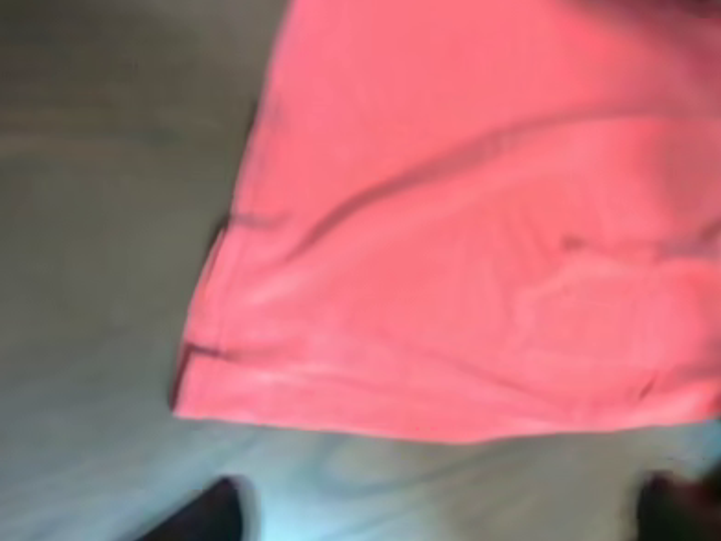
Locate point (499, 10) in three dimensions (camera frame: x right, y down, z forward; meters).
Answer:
(0.112, -0.207, 0.472)

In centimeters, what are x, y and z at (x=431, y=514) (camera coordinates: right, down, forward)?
(4.9, 16.6, 39.8)

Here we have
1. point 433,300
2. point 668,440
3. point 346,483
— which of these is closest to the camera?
point 346,483

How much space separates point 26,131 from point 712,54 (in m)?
0.59

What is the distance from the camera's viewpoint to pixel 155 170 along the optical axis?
14.52 inches

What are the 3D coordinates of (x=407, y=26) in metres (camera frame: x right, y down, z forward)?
(0.036, -0.177, 0.440)

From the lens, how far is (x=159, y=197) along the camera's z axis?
0.37m

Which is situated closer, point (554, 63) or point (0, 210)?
point (0, 210)

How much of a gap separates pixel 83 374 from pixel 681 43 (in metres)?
0.57

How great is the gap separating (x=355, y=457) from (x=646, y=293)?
0.29 metres

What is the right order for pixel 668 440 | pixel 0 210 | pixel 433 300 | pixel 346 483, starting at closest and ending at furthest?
pixel 0 210, pixel 346 483, pixel 433 300, pixel 668 440

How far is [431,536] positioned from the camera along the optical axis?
15.60 inches

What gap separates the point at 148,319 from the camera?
1.170 ft

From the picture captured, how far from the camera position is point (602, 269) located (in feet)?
1.56

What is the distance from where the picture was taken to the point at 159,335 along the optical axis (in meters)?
0.36

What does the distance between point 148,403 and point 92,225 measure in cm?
10.4

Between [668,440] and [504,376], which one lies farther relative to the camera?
[668,440]

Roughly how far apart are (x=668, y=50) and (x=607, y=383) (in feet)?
1.06

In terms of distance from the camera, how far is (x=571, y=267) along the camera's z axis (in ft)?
1.52

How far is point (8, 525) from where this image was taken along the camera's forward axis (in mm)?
321

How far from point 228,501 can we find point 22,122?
1.072ft

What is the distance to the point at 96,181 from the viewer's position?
0.36 m
